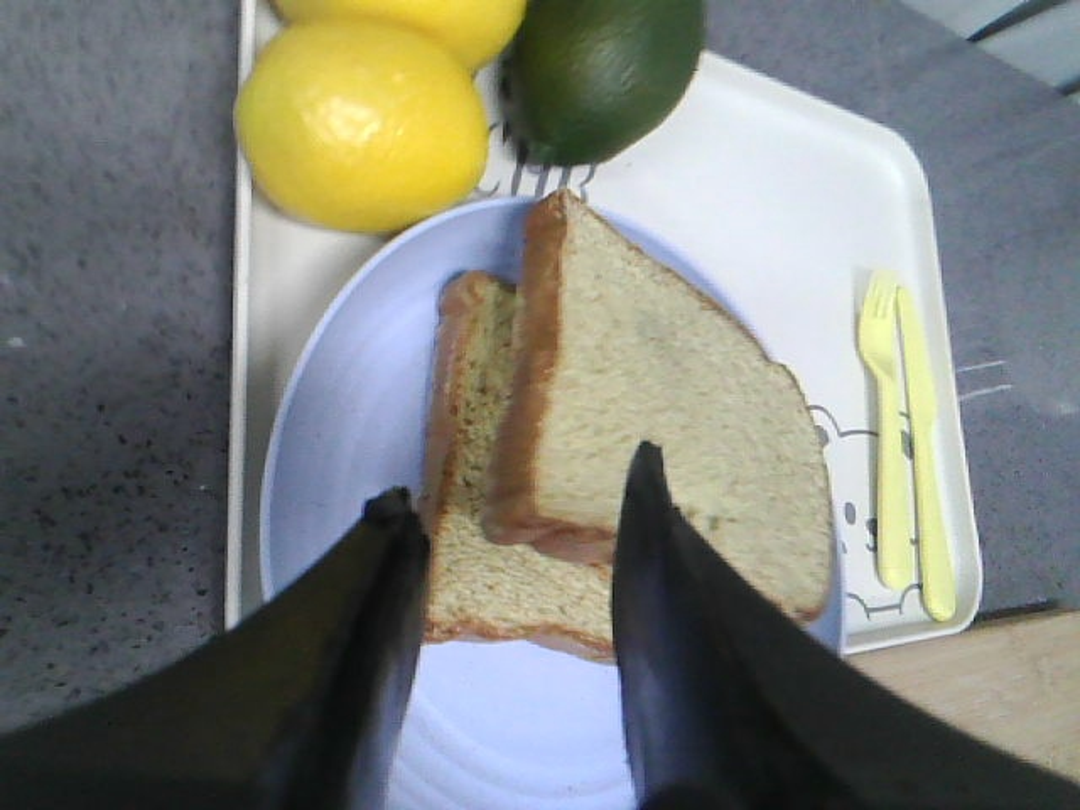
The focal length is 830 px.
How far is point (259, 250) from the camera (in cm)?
25.5
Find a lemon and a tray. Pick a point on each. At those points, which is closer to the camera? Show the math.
Lemon: at (361, 122), depth ≈ 22.5 cm
Tray: at (773, 186), depth ≈ 41.1 cm
Compare the depths: 22.5 < 41.1
Answer: lemon
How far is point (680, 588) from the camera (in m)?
0.096
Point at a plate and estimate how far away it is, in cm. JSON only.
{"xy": [512, 724], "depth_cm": 25.8}
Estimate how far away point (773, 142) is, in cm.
41.7
